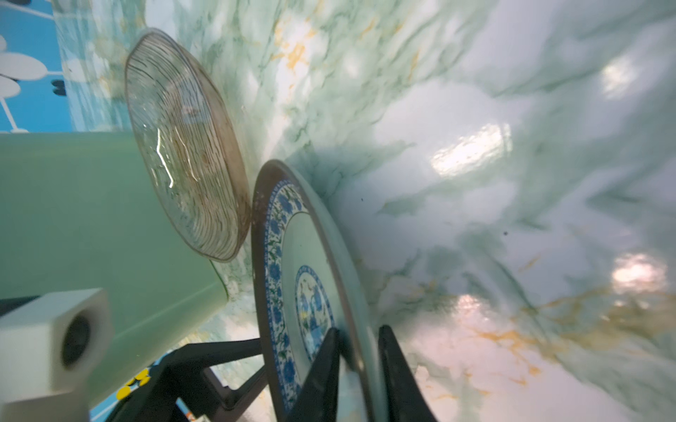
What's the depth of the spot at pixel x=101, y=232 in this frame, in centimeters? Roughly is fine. It's about 20 centimeters away.
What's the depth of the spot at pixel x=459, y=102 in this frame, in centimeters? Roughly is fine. It's about 8 centimeters away.
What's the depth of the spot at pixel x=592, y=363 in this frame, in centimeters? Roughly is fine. It's about 8 centimeters away.
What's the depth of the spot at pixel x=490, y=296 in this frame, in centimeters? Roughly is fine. It's about 9 centimeters away.
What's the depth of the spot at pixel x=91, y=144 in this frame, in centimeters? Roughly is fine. It's about 22 centimeters away.
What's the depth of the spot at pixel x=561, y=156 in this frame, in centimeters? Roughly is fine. It's about 7 centimeters away.
